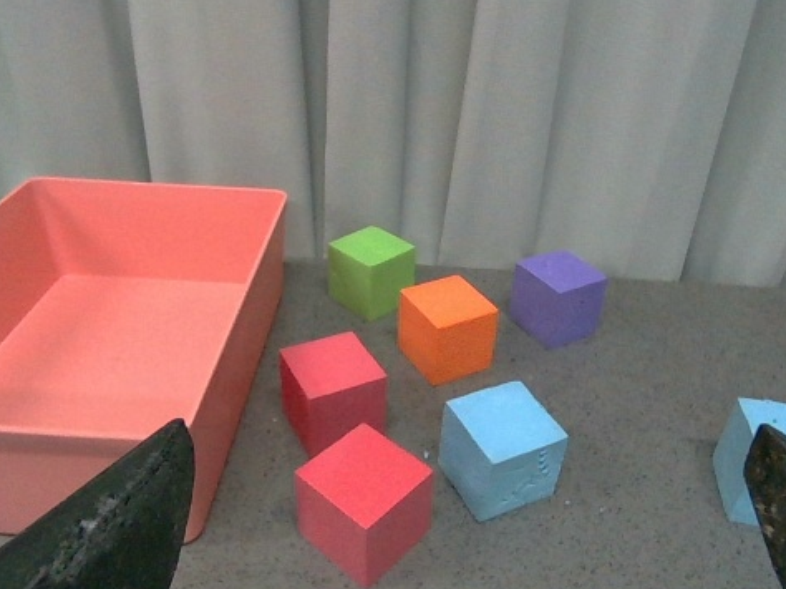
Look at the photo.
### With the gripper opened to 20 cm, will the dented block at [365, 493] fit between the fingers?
Yep.

